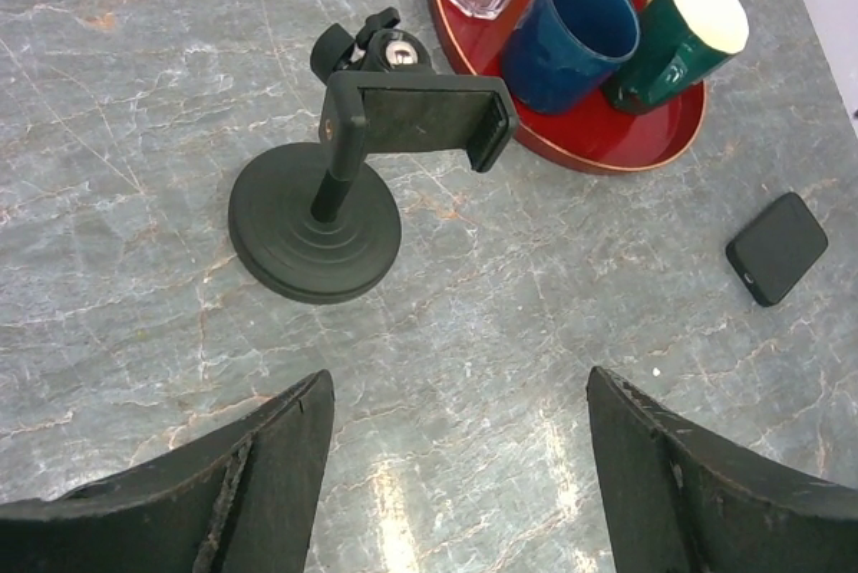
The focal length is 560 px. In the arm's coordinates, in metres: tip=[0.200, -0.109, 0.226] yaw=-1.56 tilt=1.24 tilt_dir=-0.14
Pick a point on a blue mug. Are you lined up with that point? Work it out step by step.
Blue mug: at (555, 30)
Where the gripper would land if lowered straight down: (316, 452)
Gap right in the image ≈ 0.131 m
Gap up in the image ≈ 0.299 m
Image right, in the arm's axes = (cos(yaw), sin(yaw)) = (cos(-1.56), sin(-1.56)) = (0.011, -1.000)
Image up, in the arm's axes = (-sin(yaw), cos(yaw)) = (1.000, 0.011)
Move = gap right · image right + gap up · image up = 0.131 · (0.011, -1.000) + 0.299 · (1.000, 0.011) = (0.300, -0.128) m
New position = tip + move = (0.200, -0.109) + (0.300, -0.128) = (0.500, -0.237) m
Length of the move = √(0.300² + (-0.128)²) = 0.326 m
Lined up (within 0.02 m)? 0.326 ≥ 0.02, so no
